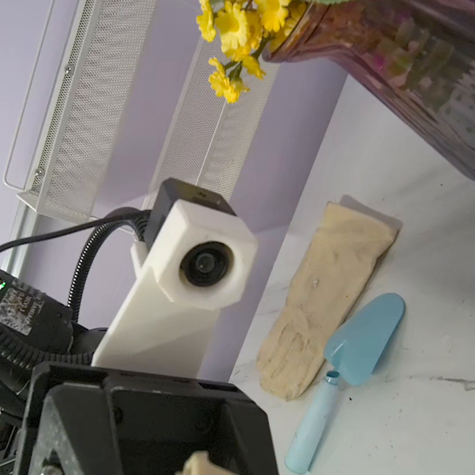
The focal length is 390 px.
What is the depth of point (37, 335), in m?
0.216
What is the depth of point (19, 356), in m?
0.193
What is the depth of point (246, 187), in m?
0.651
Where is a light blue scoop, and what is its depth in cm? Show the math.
Position in the image: (352, 350)
Edge pixels: (290, 470), (383, 294)
Size in the image = √((383 - 290)² + (470 - 294)²) = 199 px
True size ≈ 19.4 cm
Distance = focal length × true size / size in the image = 390 × 19.4 / 199 = 38.0 cm
